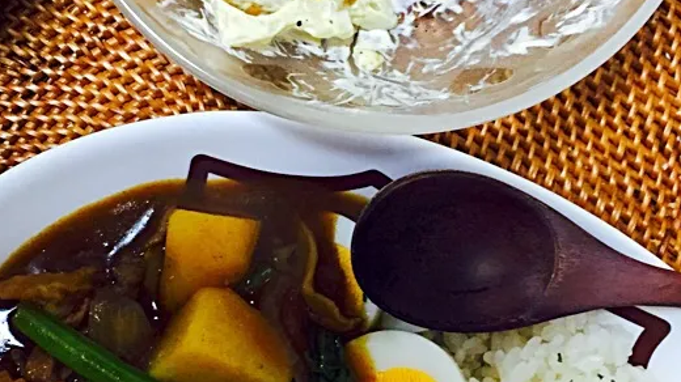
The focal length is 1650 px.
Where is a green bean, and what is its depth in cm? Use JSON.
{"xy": [97, 363], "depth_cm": 49.8}
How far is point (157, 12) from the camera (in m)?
0.468
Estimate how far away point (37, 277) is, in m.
0.500
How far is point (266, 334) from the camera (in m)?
0.504
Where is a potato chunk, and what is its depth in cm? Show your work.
Position in the image: (223, 349)
Edge pixels: (165, 331), (291, 373)
Size in the image = √((291 - 165)² + (373 - 331)²) = 133 px
Actual size ≈ 4.0 cm
Distance = focal length × actual size / size in the image = 1650 × 4.0 / 133 = 49.6 cm
